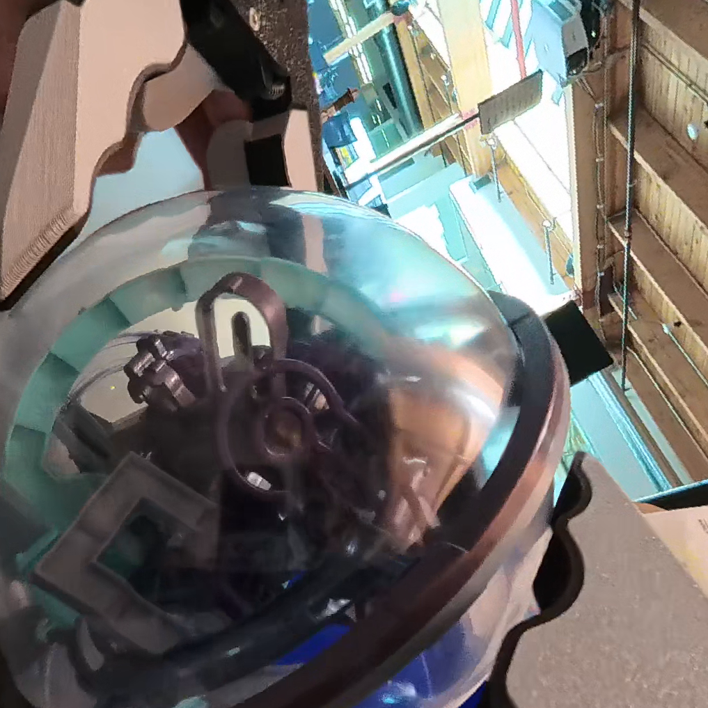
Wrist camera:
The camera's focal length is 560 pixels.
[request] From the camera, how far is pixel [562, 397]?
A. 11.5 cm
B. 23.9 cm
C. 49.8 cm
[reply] A
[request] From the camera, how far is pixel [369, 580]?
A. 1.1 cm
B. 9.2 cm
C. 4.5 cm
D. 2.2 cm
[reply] B
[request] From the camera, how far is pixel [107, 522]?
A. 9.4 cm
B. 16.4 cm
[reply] A
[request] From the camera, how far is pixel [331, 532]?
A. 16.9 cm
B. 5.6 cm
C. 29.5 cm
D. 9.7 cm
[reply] D
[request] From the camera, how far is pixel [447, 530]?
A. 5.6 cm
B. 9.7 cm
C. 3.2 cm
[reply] B
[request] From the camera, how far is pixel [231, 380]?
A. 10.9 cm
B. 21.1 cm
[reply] A
